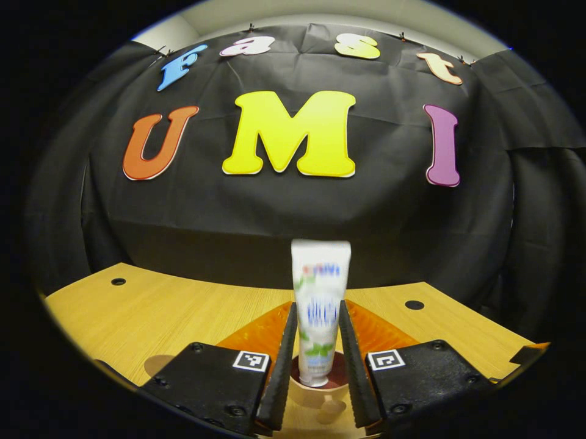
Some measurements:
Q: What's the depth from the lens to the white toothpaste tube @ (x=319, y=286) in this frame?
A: approximately 12.3 cm
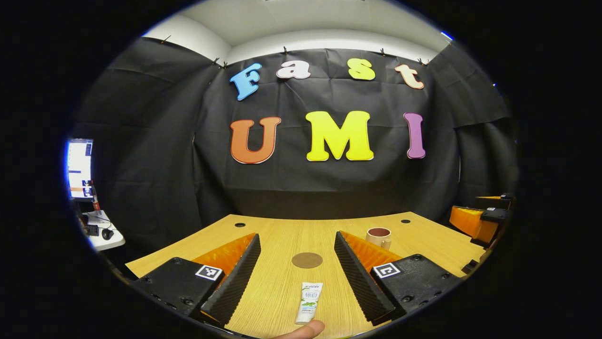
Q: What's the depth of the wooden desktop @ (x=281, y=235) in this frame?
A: approximately 55.0 cm
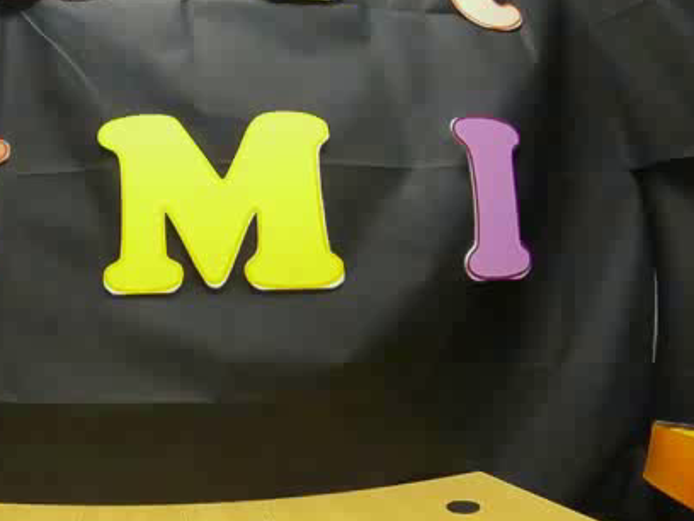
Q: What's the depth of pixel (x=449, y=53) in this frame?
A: approximately 97.0 cm
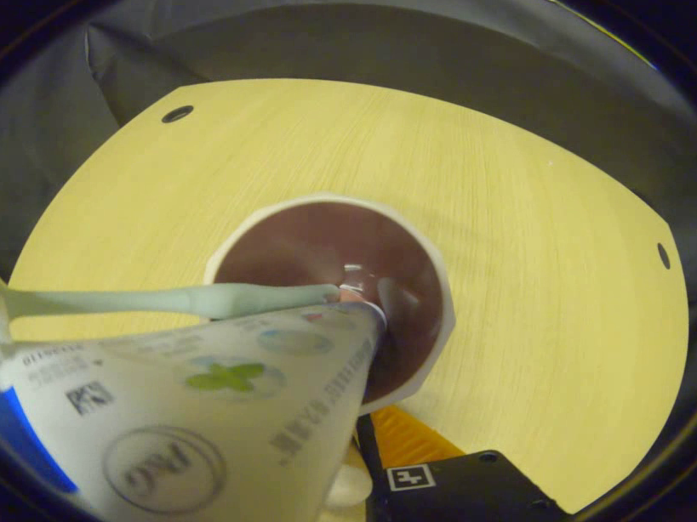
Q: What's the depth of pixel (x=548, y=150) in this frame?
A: approximately 26.5 cm
